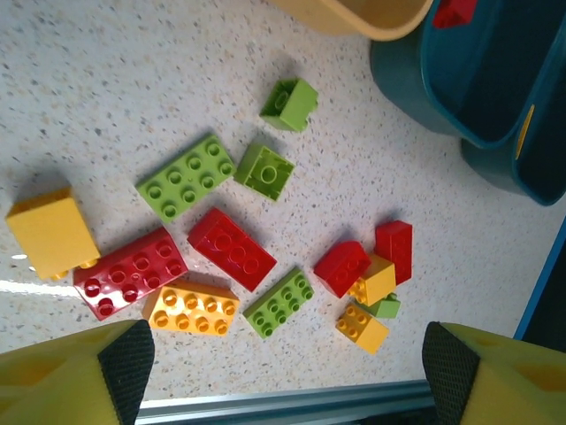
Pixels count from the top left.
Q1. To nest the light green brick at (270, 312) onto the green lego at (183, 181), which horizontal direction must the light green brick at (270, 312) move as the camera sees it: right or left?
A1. Left.

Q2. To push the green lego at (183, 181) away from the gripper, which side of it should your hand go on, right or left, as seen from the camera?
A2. Right.

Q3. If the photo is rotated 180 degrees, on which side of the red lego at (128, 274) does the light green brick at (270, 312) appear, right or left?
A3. Left.

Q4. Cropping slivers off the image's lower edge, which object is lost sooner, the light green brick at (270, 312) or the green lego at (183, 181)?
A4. The light green brick.

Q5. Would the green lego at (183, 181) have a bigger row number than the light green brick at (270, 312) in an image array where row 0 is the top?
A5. No.

